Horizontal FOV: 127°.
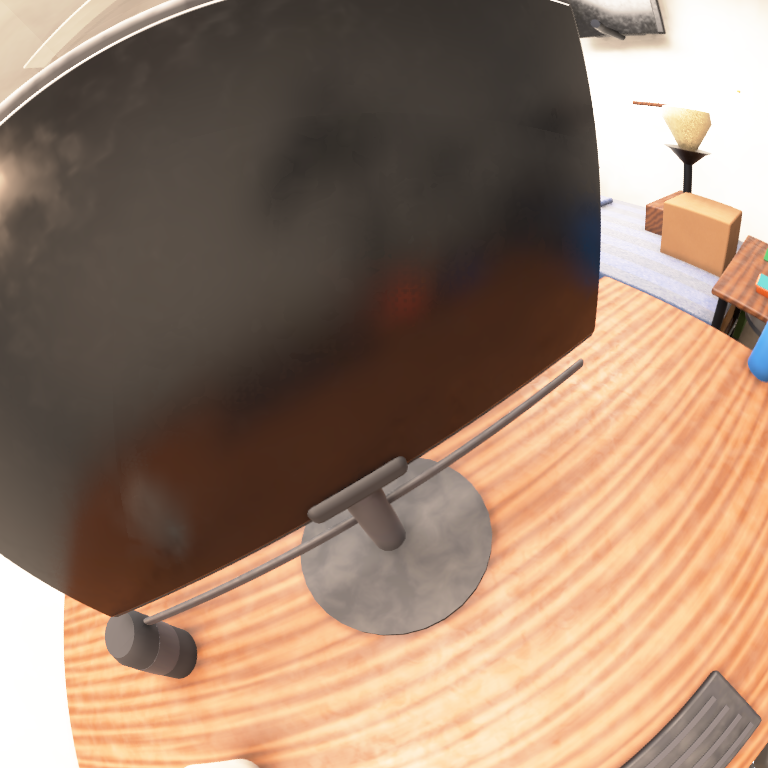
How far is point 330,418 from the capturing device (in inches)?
12.97

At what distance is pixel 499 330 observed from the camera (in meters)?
0.381

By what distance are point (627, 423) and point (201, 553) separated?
753mm

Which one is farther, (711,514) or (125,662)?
(711,514)

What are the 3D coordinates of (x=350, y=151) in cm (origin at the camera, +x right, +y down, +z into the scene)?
(-2.4, -16.9, 21.2)

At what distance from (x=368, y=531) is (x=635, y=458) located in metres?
0.497

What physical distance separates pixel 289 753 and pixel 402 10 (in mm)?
877

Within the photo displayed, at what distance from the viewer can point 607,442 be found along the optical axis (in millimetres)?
559

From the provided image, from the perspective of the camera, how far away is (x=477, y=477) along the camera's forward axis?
60.0 cm

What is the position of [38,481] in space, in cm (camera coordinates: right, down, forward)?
(-32.5, 9.2, 19.9)

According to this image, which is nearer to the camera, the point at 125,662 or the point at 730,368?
the point at 125,662

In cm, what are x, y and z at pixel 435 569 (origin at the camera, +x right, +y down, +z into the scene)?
(8.0, 28.8, 48.1)

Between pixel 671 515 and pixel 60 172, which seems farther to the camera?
pixel 671 515

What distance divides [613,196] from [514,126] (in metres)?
3.314

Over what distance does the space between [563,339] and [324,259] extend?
375 millimetres

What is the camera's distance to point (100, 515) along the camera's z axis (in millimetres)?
250

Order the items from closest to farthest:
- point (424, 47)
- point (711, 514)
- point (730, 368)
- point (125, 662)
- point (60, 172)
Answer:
point (60, 172) < point (424, 47) < point (125, 662) < point (711, 514) < point (730, 368)

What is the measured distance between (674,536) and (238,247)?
0.694 metres

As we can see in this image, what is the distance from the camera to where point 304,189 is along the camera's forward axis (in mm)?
213

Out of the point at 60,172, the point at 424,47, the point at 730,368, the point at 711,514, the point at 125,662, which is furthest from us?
the point at 730,368

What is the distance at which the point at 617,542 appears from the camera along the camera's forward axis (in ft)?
1.390

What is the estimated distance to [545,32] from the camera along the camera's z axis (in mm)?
198

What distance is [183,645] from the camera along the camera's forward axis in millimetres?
423
